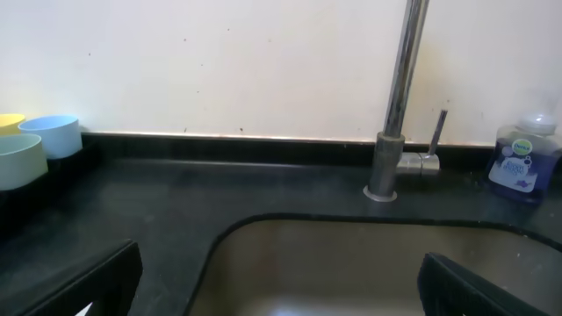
Are my fingertips within 0.2 meters of the white cup at (22, 154)? -> No.
What distance is the tap at (392, 161) from the camera at? Roughly is fine. -> 0.39 meters.
Where does the tap at (392, 161) sit, left or right, with respect to the gripper? -> Right.
